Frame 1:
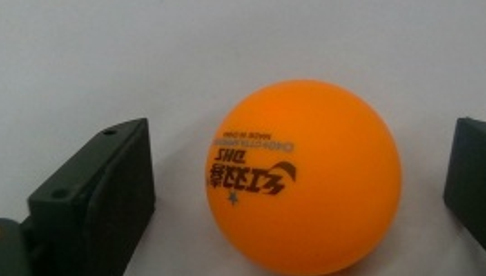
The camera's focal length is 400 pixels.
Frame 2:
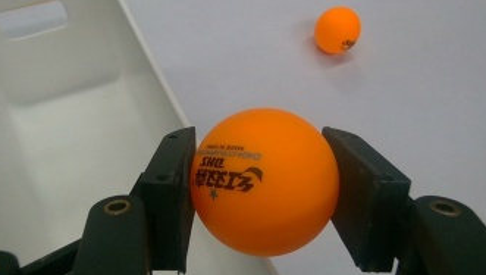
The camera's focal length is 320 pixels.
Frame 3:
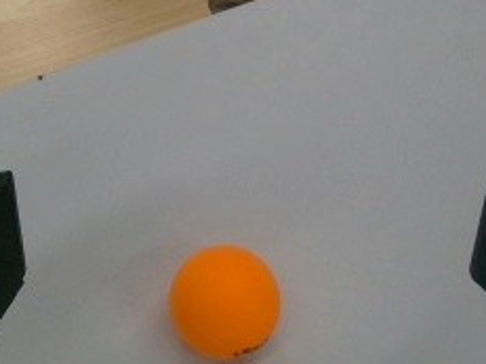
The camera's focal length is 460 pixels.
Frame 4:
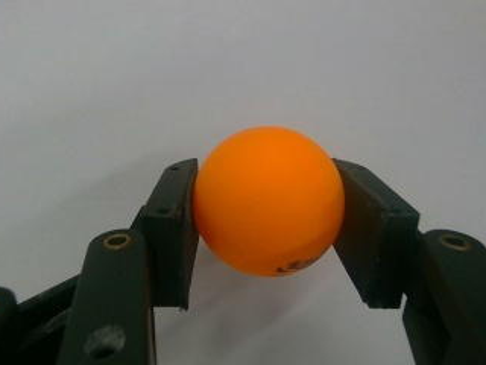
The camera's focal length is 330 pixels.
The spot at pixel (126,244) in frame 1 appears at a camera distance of 8cm.
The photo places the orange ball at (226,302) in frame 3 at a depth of 15cm.
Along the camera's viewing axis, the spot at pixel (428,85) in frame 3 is 28cm out.
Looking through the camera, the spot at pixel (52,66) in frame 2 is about 22cm away.
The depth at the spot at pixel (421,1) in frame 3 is 32cm.
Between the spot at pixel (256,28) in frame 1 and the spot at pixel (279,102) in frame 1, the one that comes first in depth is the spot at pixel (279,102) in frame 1.
